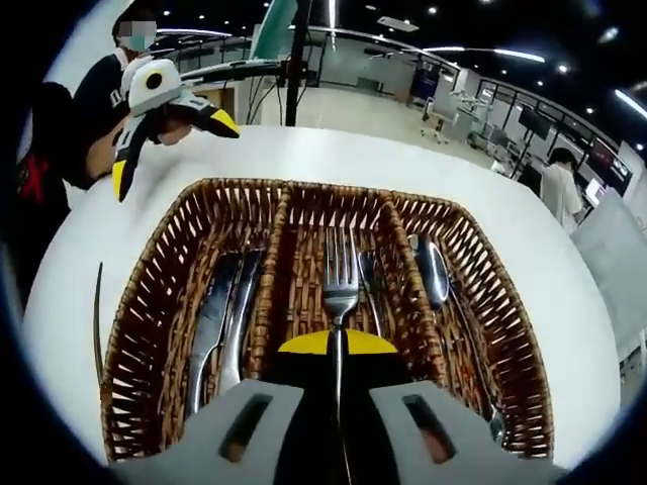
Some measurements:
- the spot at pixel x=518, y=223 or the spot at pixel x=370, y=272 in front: the spot at pixel x=370, y=272
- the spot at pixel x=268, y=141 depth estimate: 344 mm
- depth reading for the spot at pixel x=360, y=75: 4191 mm
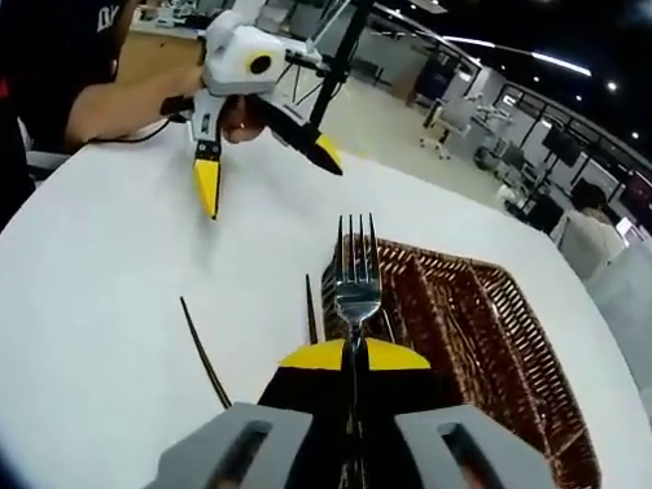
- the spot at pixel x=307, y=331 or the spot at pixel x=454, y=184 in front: the spot at pixel x=307, y=331
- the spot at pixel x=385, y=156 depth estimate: 2834 mm
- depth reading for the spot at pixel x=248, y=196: 323 mm
